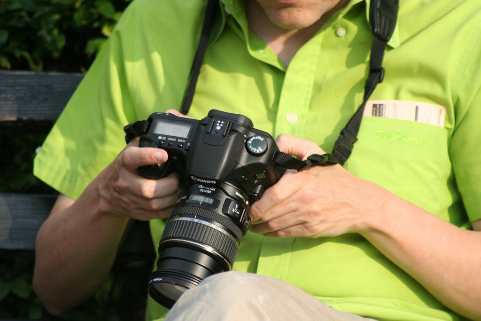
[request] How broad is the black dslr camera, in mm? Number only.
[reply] 119
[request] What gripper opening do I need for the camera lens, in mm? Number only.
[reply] 74
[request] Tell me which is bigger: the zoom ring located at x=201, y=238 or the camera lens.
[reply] camera lens
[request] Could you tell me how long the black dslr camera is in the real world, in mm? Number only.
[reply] 200
